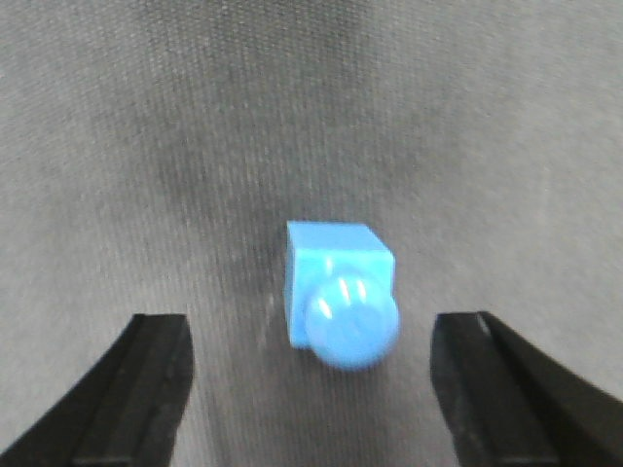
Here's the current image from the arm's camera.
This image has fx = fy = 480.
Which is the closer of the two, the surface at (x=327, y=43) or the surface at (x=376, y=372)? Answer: the surface at (x=327, y=43)
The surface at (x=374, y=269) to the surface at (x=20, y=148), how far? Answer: around 5 inches
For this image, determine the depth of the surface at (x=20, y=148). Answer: around 6 inches
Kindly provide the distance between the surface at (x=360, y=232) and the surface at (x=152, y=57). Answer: around 4 inches
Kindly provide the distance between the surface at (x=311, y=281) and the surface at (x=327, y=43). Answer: around 3 inches
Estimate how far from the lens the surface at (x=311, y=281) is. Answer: around 6 inches
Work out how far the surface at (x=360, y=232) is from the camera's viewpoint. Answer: around 7 inches
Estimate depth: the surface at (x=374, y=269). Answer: around 6 inches
